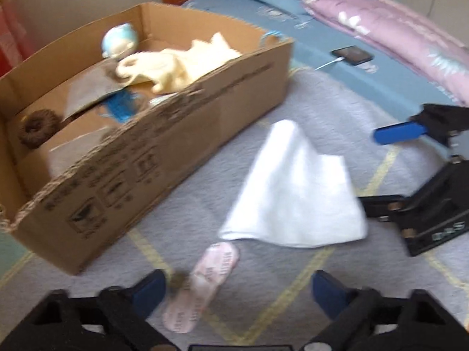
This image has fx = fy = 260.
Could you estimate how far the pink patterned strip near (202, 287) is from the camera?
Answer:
~166 millimeters.
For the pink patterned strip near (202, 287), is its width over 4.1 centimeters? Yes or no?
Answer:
No.
